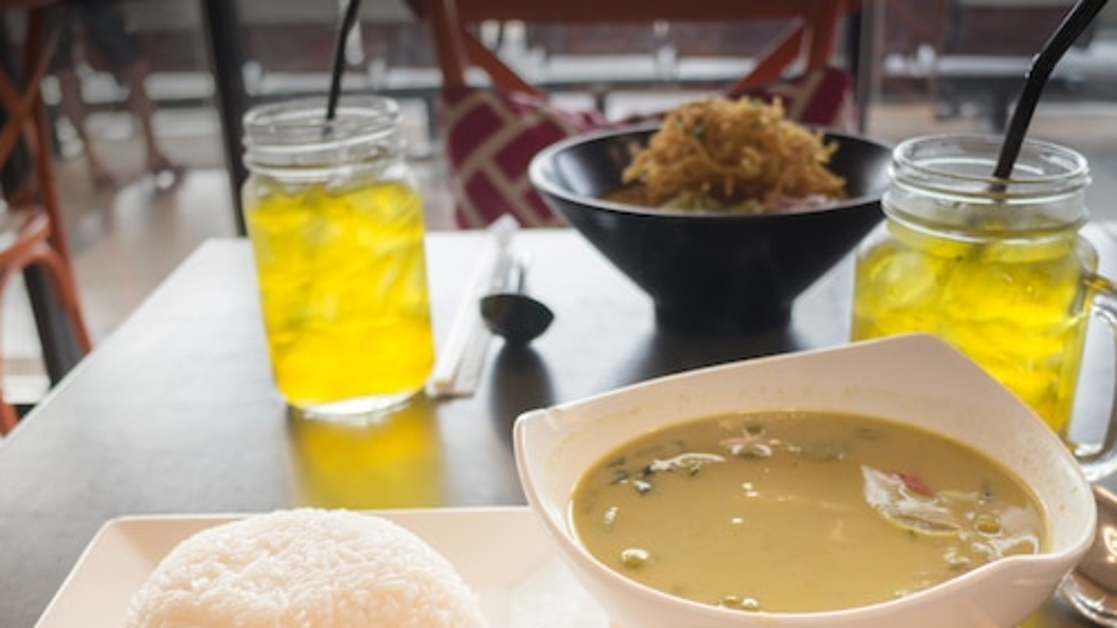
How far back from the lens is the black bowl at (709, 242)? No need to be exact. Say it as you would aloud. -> Eighty-seven centimetres
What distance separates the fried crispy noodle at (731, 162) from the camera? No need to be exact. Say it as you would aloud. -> Ninety-two centimetres
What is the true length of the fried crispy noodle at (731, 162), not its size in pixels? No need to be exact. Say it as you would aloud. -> Ten centimetres
